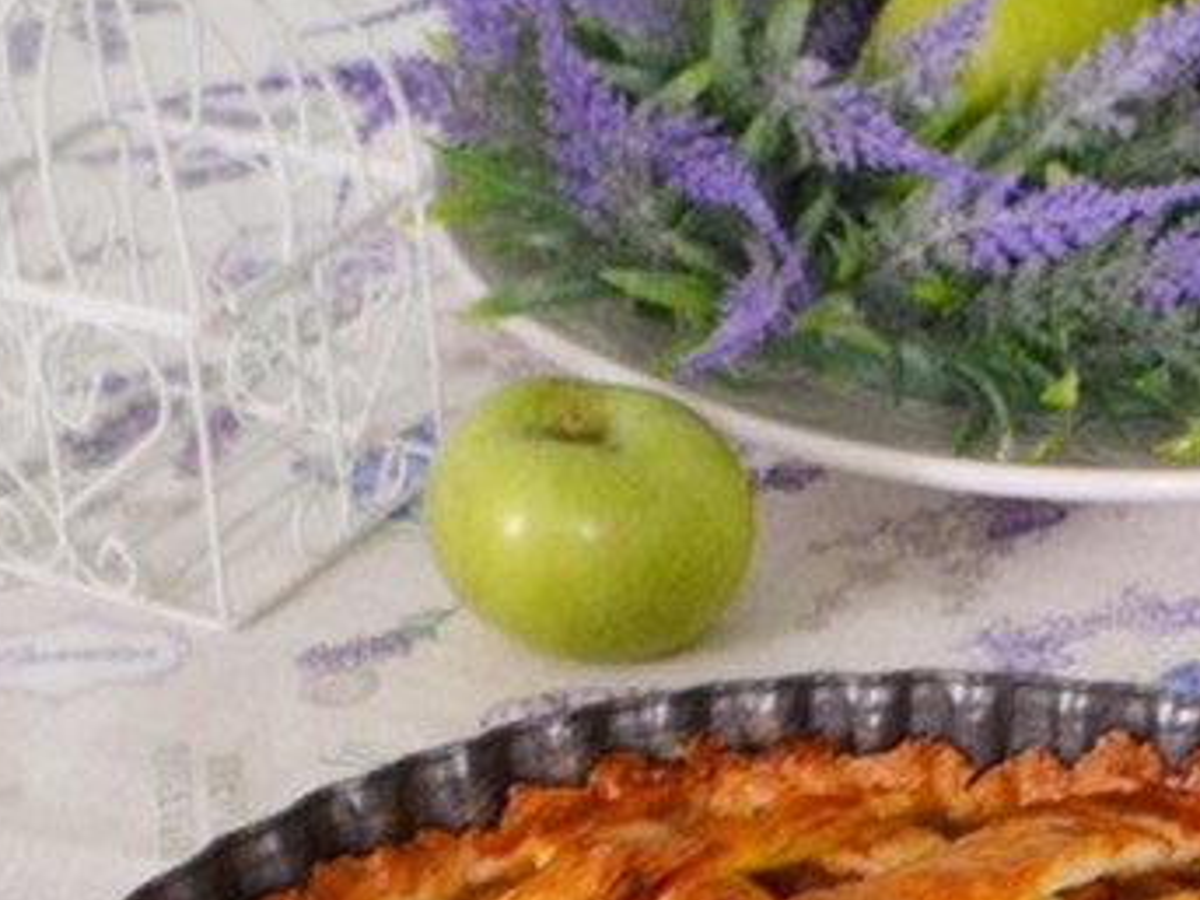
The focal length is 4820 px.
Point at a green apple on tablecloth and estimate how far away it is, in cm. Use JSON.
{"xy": [589, 516], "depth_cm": 87.3}
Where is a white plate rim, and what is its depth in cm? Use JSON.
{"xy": [1145, 485], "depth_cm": 91.1}
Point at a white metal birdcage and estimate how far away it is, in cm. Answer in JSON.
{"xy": [148, 267], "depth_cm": 102.8}
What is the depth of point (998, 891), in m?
0.789
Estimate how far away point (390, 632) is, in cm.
91.5
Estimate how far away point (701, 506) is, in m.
0.886
